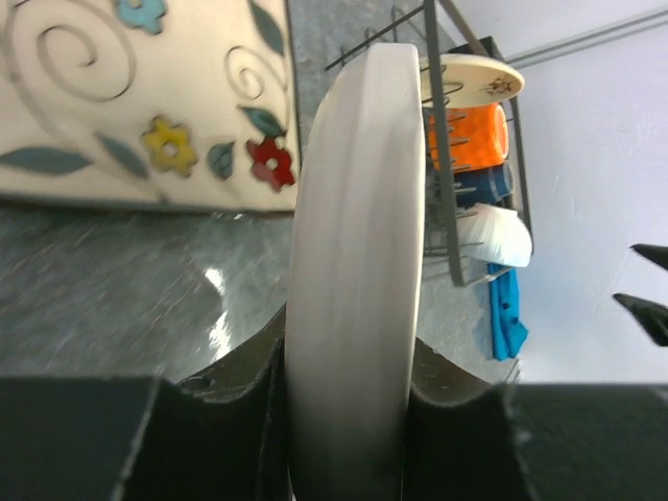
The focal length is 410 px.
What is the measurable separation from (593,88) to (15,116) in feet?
3.567

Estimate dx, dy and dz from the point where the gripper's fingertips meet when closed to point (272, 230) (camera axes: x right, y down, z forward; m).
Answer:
(-0.049, -0.035, 0.158)

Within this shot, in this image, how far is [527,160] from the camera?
1.004 meters

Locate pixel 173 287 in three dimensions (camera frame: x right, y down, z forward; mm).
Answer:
(-95, 20, 233)

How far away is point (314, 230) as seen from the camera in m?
0.077

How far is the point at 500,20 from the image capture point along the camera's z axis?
81.8 centimetres

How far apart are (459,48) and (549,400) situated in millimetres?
847

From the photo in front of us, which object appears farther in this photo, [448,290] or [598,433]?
[448,290]

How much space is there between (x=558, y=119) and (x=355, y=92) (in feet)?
3.479

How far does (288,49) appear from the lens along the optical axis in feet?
1.022

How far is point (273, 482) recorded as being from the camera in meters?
0.076

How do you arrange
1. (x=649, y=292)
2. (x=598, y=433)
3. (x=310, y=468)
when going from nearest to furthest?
(x=598, y=433) < (x=310, y=468) < (x=649, y=292)

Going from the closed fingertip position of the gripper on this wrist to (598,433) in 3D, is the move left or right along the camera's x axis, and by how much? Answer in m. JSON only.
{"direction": "right", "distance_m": 0.022}

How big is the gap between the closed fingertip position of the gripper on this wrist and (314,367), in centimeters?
7.0

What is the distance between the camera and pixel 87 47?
194 millimetres

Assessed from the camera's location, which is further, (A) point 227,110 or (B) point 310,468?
(A) point 227,110

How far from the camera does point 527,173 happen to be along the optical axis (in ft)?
3.303

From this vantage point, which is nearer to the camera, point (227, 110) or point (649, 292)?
point (227, 110)

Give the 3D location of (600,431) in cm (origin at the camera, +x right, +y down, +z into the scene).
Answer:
(2.0, 1.4, 3.1)

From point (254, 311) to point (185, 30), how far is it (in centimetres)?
18.2

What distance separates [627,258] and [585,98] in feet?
1.239

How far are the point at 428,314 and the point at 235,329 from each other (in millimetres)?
349

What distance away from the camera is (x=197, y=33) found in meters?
0.250

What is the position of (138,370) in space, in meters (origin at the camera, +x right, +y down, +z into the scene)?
(-0.105, 0.061, 0.211)

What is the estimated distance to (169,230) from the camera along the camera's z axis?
0.766 ft

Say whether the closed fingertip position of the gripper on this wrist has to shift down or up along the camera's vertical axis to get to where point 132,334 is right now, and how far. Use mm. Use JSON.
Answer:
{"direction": "down", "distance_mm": 24}

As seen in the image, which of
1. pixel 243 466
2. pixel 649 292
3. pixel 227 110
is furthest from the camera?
pixel 649 292
